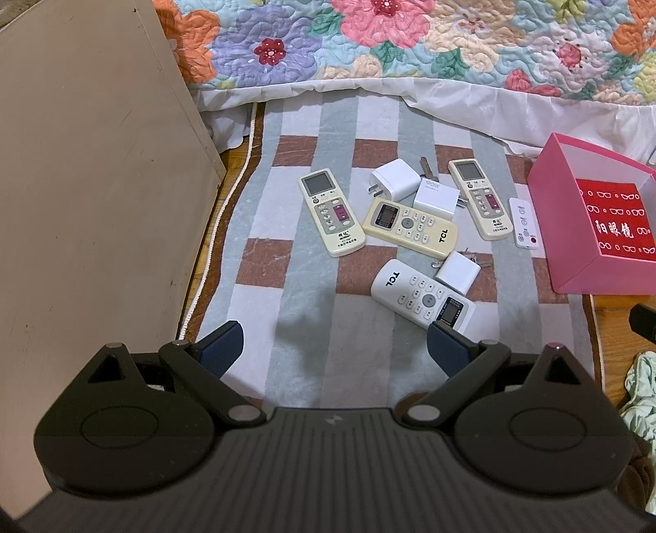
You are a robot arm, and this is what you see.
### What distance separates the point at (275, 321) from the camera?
~35.4 centimeters

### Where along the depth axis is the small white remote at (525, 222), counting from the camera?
~38.1 centimeters

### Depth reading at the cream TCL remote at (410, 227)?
~38.1 centimeters

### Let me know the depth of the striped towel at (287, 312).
~35.9 centimeters

